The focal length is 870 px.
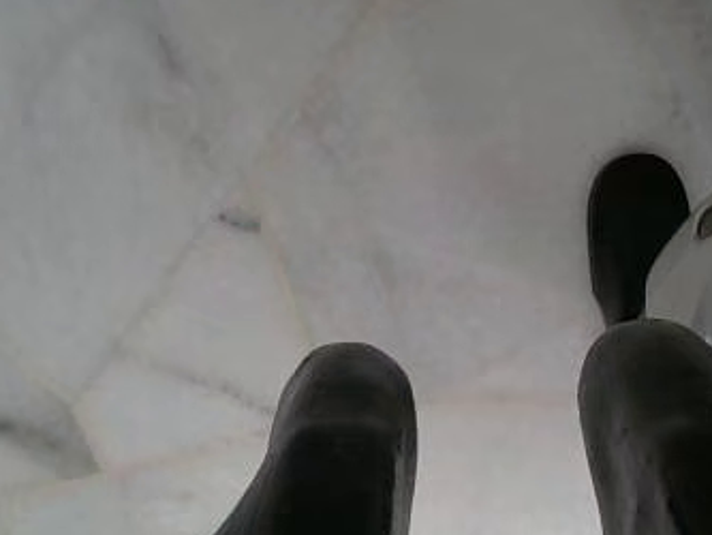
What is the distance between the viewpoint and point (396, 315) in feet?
2.027

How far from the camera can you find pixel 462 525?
0.622 meters

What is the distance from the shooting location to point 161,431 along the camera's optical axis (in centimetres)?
66.2

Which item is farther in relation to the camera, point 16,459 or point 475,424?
point 16,459

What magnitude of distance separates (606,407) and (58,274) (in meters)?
0.628

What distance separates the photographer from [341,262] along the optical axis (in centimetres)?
62.1

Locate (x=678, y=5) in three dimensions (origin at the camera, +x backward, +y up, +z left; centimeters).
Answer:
(-56.3, 17.3, -21.3)

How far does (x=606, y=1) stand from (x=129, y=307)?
15.82 inches

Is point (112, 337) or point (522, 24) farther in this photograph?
point (112, 337)

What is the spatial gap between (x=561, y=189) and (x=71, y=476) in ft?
1.419

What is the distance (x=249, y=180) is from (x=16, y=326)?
21.7cm

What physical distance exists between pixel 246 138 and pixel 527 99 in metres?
0.198

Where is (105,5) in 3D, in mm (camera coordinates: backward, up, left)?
(-634, 182, 173)

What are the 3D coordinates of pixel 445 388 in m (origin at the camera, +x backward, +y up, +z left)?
(-0.616, -0.088, -0.065)

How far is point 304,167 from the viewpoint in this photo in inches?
24.37

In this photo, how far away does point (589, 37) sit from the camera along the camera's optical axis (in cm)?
57.4

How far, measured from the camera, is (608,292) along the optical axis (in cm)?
57.7

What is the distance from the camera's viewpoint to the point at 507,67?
0.585 metres

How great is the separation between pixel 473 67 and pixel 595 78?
0.270 ft

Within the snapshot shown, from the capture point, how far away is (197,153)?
63.3 centimetres
